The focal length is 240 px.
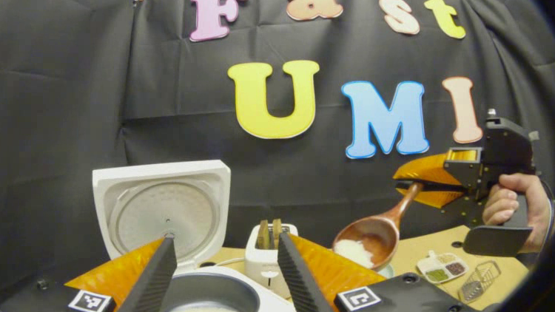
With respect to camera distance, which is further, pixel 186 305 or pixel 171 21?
pixel 171 21

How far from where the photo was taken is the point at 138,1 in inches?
36.21

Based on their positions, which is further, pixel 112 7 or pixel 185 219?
pixel 112 7

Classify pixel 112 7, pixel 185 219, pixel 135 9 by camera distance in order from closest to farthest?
pixel 185 219
pixel 112 7
pixel 135 9

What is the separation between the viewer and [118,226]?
324mm

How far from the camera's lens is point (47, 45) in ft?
1.458

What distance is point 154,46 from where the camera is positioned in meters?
0.916

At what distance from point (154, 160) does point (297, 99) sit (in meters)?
0.680

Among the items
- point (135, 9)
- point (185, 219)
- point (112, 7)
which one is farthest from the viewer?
point (135, 9)

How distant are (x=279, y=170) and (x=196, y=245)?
51.2 centimetres

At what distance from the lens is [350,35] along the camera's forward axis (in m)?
0.850

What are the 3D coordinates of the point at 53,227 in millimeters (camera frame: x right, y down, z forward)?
(-748, 320, 511)

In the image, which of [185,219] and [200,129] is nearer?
[185,219]

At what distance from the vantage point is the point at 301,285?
102 millimetres

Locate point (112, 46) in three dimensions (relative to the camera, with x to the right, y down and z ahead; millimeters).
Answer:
(-754, -592, 795)

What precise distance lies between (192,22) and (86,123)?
2.384 ft

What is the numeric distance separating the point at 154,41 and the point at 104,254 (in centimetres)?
118.2

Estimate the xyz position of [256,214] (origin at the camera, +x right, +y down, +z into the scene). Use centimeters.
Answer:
(-7.7, 26.8, 93.1)

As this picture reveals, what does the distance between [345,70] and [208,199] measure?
763 mm

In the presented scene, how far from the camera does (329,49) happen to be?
0.865 m

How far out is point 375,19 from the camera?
2.718 feet

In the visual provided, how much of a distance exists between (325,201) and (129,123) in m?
0.952

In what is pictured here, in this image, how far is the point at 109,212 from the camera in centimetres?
30.0
